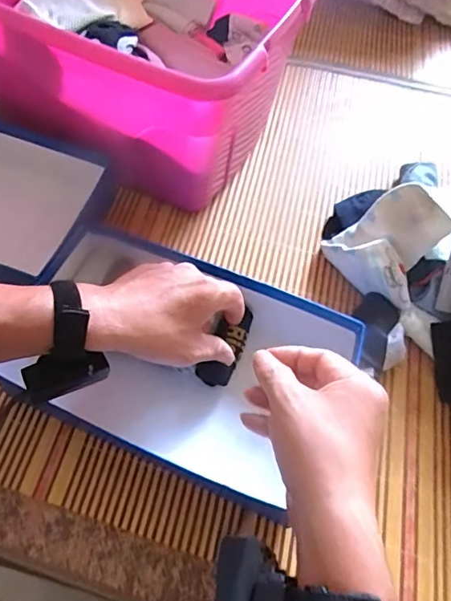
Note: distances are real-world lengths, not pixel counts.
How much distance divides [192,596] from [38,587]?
0.575 metres

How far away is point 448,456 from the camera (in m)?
0.519

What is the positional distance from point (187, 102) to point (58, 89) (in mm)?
179

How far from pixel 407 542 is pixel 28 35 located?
600 mm

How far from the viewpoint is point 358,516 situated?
0.286 m

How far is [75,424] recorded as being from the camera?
0.479 metres

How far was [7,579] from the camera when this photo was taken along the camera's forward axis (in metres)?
0.834

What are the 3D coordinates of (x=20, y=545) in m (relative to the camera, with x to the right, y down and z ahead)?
(-0.185, 0.217, 0.418)

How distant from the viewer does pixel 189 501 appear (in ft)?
1.492

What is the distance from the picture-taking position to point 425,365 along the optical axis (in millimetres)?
563

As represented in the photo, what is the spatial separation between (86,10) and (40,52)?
14.7 centimetres

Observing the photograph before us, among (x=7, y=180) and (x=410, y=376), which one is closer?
(x=410, y=376)

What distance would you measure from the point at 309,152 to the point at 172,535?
518 millimetres

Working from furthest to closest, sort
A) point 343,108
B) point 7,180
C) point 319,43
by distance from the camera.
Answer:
point 319,43 → point 343,108 → point 7,180

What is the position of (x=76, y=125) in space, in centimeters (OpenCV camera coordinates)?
(-18.8, -21.4, 58.2)

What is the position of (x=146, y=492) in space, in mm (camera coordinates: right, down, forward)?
(-78, 179, 454)

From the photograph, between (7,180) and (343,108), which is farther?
(343,108)

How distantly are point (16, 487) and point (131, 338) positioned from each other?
0.655 feet

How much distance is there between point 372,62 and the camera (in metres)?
0.829

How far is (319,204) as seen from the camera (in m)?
0.658

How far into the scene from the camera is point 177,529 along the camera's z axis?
0.442 meters

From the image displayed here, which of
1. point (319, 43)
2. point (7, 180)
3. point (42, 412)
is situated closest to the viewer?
point (42, 412)

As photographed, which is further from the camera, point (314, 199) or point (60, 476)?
point (314, 199)
